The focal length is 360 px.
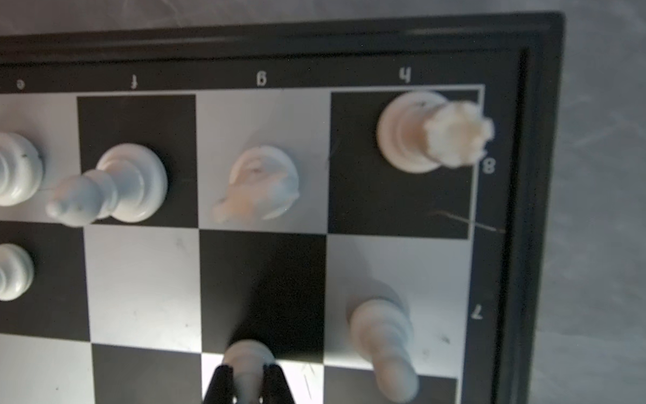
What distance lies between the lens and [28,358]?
0.104 metres

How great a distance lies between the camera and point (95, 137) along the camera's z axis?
0.091 meters

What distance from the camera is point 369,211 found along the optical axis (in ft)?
0.326

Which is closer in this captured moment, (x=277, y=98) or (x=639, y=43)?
(x=277, y=98)

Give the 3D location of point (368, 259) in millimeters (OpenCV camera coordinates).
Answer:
(11, 14, 102)

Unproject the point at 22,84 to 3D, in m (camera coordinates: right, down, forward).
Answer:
(-0.086, -0.031, 0.087)

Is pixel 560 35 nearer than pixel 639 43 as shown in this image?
Yes

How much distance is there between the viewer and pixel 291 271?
102mm

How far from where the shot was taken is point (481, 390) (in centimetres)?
11.0

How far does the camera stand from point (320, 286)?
0.103m

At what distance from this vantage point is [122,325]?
10.2 cm

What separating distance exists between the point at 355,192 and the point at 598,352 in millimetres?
92

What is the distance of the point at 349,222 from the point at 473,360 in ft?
0.155

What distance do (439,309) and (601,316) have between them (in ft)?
0.187

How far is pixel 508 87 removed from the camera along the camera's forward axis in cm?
9.6

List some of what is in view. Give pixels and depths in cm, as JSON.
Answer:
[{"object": "white pawn", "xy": [249, 403], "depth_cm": 8.8}]
